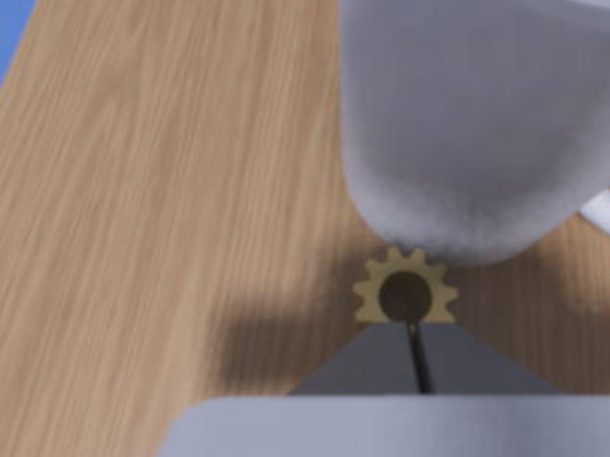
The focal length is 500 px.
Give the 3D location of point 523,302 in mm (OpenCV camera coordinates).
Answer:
(65, 22, 144)

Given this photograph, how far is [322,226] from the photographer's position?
155mm

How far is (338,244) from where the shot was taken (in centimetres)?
15.3

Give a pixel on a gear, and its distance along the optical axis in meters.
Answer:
[406, 277], 0.136 meters

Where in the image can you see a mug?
[559, 78]

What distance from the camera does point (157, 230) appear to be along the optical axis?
159 millimetres

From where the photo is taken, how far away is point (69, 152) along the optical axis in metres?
0.17

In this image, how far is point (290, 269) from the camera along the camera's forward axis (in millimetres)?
152

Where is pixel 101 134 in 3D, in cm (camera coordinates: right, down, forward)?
(-6.5, -3.1, 17.0)

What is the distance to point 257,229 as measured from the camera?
157mm

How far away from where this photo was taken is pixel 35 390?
0.490 ft

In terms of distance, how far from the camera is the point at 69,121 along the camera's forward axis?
17.3 cm
